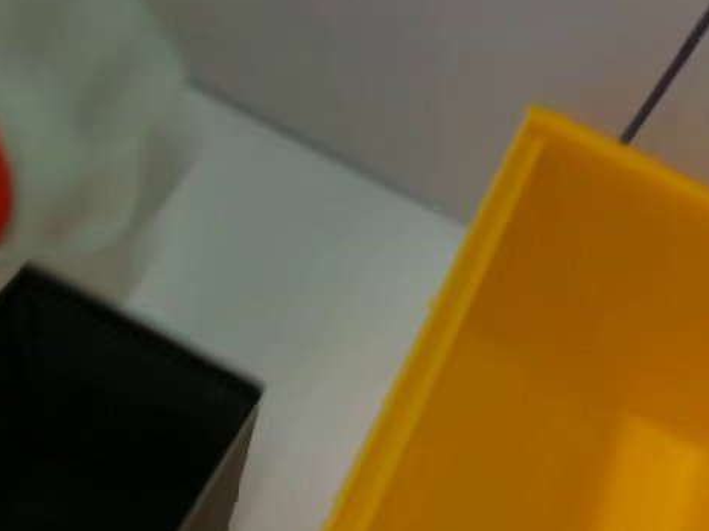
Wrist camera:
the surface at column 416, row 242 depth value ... 41.7 centimeters.
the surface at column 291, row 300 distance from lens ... 38.5 centimeters.
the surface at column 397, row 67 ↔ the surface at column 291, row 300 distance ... 10.6 centimeters.
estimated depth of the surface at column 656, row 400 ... 37.4 centimeters.
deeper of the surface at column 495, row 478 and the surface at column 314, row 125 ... The surface at column 314, row 125.
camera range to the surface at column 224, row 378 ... 24.4 centimeters.
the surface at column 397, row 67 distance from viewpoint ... 38.2 centimeters.
